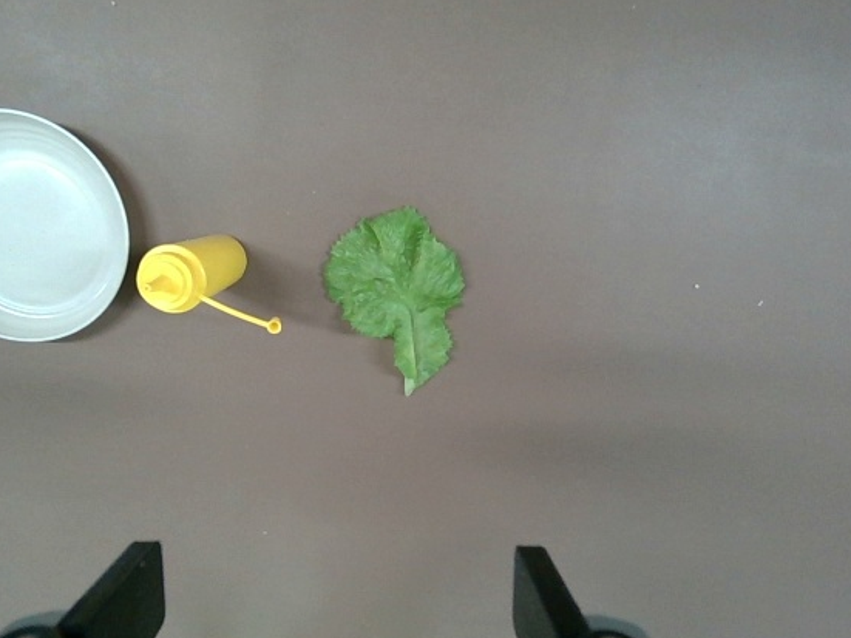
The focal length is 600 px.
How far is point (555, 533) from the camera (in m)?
0.614
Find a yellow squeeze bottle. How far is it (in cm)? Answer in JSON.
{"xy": [179, 277], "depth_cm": 39.9}
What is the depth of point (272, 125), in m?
0.515
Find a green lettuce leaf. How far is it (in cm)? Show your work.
Location: (396, 281)
Opposite edges: (353, 229), (450, 348)
Apparent size = sqrt((450 - 353)**2 + (348 - 229)**2) = 154 px
Actual size ~ 13.9 cm
Depth = focal length * actual size / apparent size = 600 * 13.9 / 154 = 54.2 cm
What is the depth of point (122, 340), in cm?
56.3
